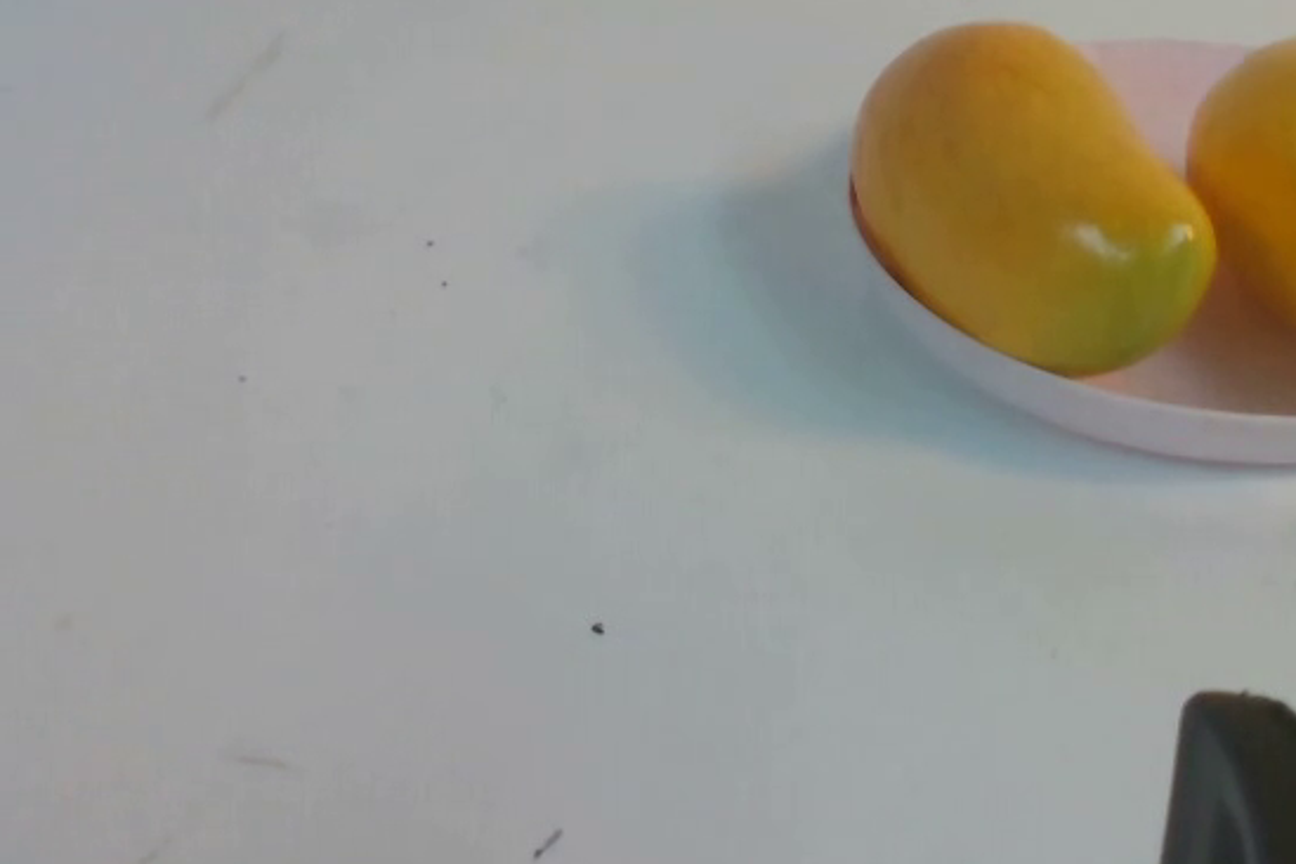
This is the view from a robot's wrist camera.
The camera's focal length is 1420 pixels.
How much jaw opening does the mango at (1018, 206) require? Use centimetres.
5.9
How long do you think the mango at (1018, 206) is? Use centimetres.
9.2
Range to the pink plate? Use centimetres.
33.2
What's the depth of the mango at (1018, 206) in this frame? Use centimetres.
29.9
